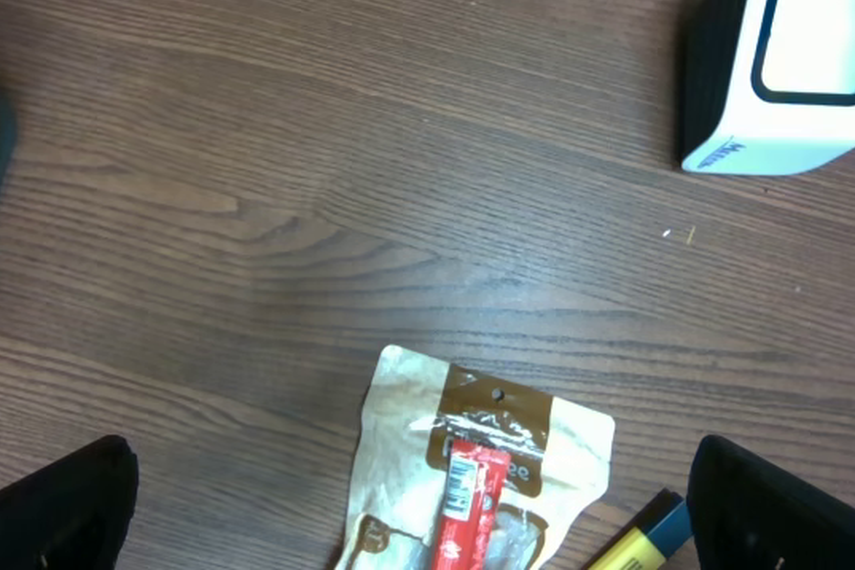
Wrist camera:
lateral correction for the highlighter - Right 156 mm
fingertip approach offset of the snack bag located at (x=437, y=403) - 181 mm
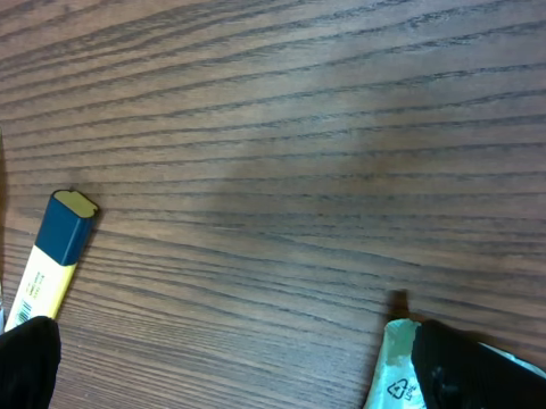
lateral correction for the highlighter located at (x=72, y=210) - Left 83 mm
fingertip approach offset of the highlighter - 91 mm
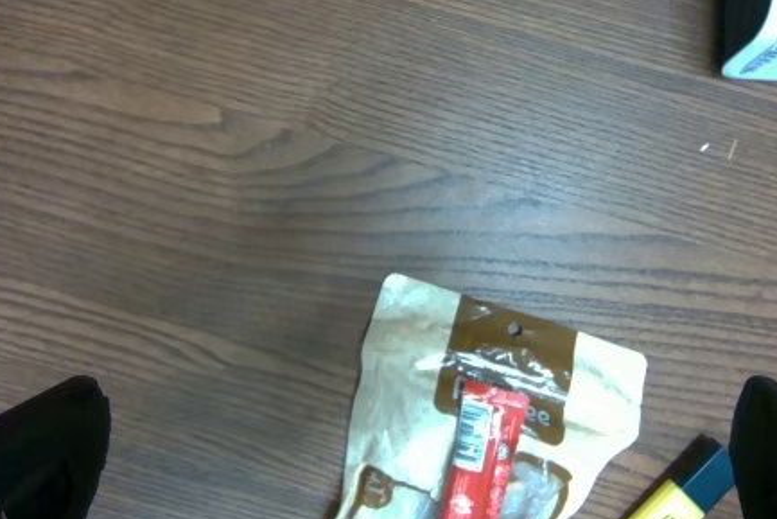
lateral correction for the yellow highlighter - Right 148 mm
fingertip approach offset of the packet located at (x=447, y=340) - 181 mm
